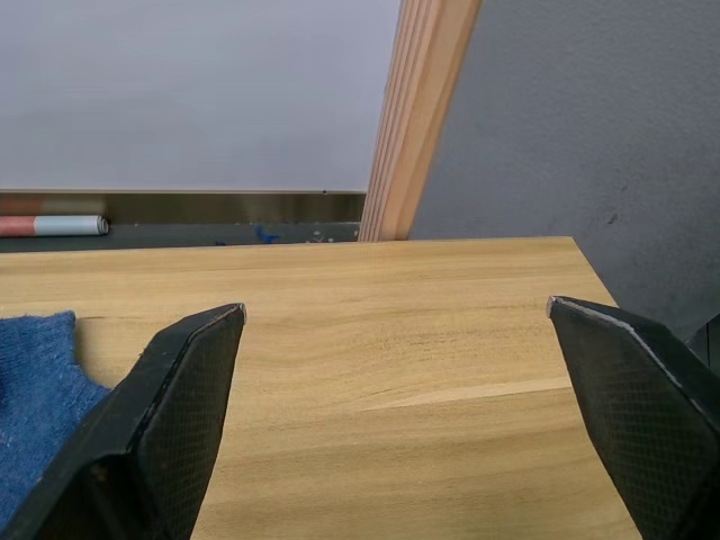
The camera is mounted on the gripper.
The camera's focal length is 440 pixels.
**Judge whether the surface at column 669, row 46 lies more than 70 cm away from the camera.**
no

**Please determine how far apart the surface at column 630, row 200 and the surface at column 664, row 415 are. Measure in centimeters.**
~71.4 cm

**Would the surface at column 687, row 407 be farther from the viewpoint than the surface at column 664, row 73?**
no

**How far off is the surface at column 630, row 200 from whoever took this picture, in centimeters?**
~66.6 cm

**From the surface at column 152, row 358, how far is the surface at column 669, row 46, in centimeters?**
~61.3 cm

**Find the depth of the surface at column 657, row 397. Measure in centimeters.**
~6.7 cm

